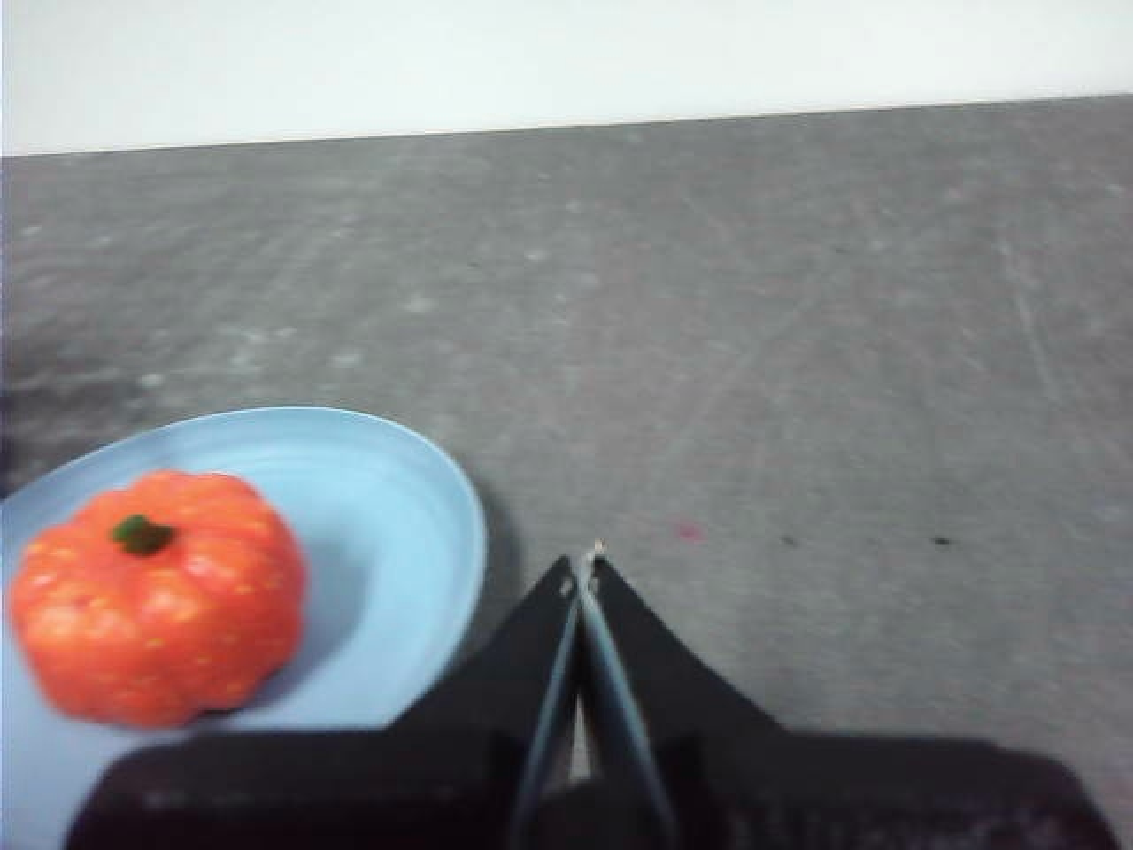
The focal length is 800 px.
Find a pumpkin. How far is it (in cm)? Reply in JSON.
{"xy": [160, 594], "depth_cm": 22.1}
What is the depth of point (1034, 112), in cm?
65.3
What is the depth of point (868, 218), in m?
0.511
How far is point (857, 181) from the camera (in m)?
0.563
